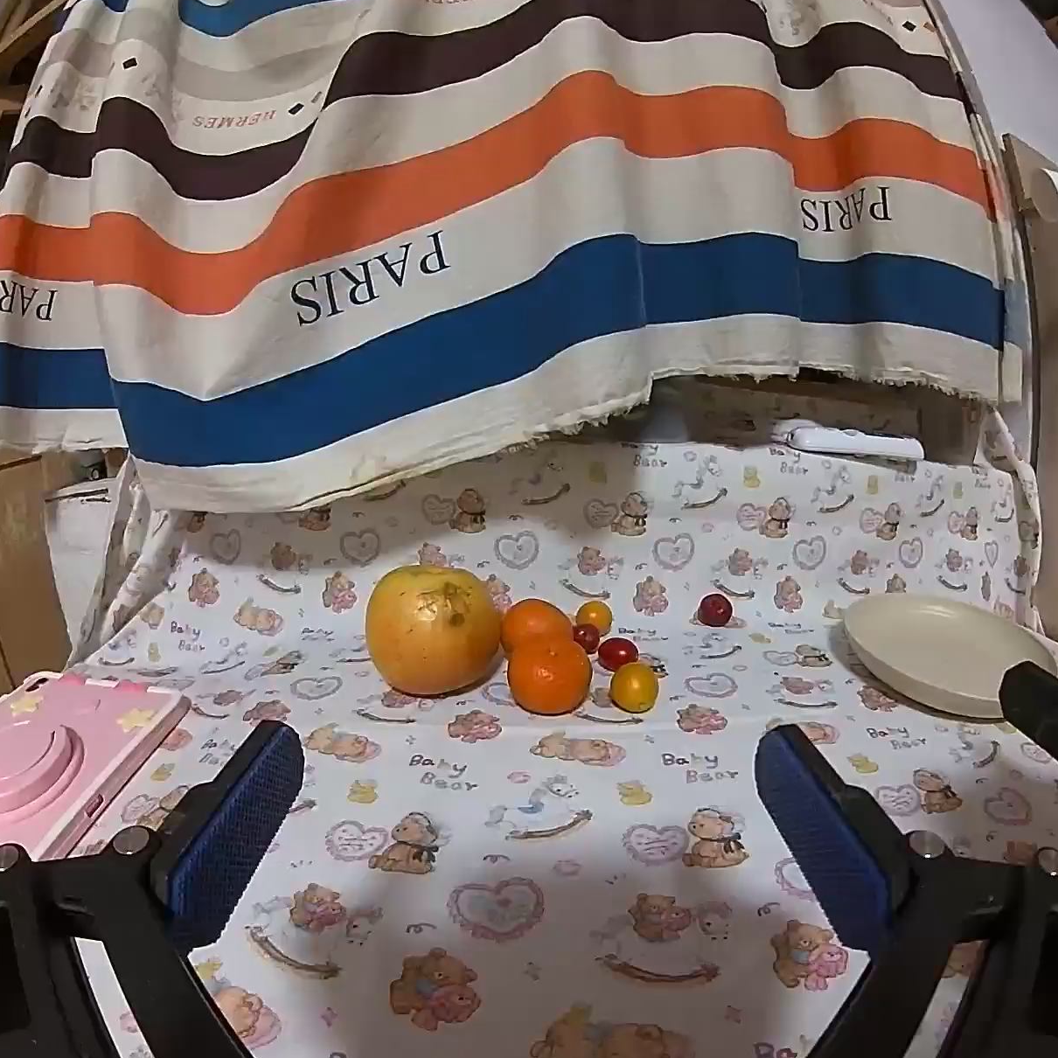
Which way, right or left, is the correct direction to pan the camera to centre the cream plate at pixel x=948, y=655?
Answer:
right
Starting at the middle of the photo, does the path to the striped cloth at pixel x=311, y=244 head towards or away from the right border?
Answer:
away from
